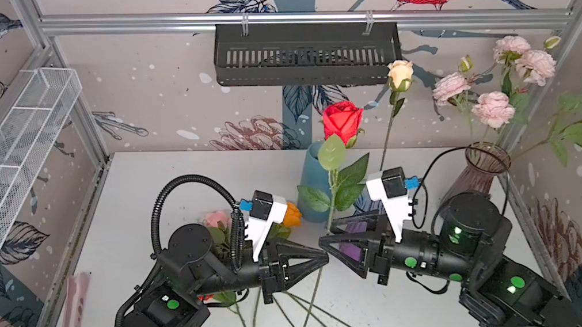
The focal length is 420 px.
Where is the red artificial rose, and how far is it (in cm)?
(573, 124), 81.4 cm
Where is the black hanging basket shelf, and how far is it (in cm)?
(288, 52), 110.3 cm
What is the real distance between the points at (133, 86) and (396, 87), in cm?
69.1
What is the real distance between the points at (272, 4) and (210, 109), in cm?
34.6
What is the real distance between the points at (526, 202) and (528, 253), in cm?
19.9
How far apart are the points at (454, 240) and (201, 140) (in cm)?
91.7
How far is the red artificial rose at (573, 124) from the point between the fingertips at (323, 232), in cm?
57.7
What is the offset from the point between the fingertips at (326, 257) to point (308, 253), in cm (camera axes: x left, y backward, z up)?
2.7, 1.4, 0.7
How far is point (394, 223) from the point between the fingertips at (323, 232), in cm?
10.9
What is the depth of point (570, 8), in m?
0.946
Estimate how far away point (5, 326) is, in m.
0.860
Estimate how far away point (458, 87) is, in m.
0.905
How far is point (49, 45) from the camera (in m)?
0.986
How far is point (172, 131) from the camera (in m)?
1.249
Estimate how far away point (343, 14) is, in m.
0.981
